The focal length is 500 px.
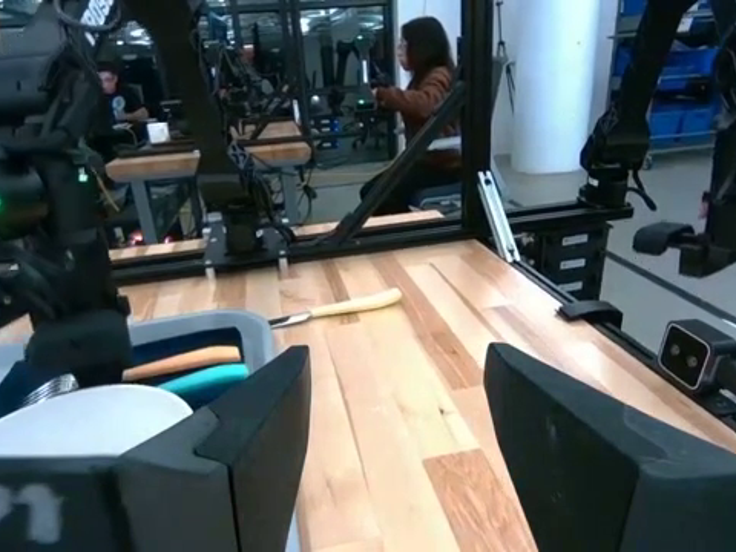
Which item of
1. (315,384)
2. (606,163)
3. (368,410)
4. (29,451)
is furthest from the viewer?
(606,163)

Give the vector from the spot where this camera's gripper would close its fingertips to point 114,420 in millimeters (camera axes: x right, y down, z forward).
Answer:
(-174, 75, 209)

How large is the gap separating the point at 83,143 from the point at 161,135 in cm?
210.6

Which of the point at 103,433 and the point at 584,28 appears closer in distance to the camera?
the point at 103,433

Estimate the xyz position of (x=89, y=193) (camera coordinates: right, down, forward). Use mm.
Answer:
(-203, -60, 357)

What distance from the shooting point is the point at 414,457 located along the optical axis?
0.368m

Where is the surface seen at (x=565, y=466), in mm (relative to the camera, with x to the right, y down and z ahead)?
(29, 28, 74)

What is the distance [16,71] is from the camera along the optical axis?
33.8cm

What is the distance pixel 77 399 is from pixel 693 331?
0.461 meters

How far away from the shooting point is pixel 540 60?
387.3 cm

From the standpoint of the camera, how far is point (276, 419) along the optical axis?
0.248 ft

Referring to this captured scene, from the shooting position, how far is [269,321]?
0.580 m

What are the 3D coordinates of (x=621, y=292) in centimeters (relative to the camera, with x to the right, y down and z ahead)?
(128.4, 8.2, 253.1)

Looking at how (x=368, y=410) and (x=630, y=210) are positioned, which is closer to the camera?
(x=368, y=410)

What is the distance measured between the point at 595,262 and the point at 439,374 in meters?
0.514

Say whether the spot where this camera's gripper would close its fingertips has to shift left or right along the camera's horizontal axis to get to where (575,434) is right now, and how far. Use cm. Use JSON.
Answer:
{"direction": "right", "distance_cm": 2.2}

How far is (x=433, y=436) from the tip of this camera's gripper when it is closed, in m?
0.301

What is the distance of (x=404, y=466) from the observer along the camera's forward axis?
359 millimetres

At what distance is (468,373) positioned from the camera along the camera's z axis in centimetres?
46.3

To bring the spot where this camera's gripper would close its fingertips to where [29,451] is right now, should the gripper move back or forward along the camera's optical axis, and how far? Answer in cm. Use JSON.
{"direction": "forward", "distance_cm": 19.0}

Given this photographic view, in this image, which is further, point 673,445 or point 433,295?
point 433,295

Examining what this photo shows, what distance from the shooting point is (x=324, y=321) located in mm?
576

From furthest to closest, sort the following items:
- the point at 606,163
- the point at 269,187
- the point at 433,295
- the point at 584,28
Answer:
the point at 584,28, the point at 606,163, the point at 269,187, the point at 433,295

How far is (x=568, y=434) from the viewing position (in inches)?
2.88

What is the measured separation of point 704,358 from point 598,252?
19.00 inches

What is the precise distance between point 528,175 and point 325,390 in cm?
410.7

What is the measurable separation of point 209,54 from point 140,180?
1.544m
